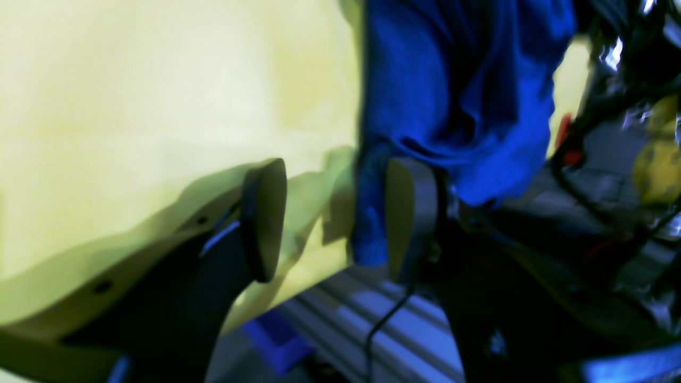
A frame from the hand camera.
- pixel (155, 42) distance from lens: 8.2 cm
- distance from pixel (196, 158) to pixel (120, 66): 3.2 cm
- pixel (120, 66) camera distance: 7.8 cm
- camera-to-pixel (188, 188) distance: 9.7 cm
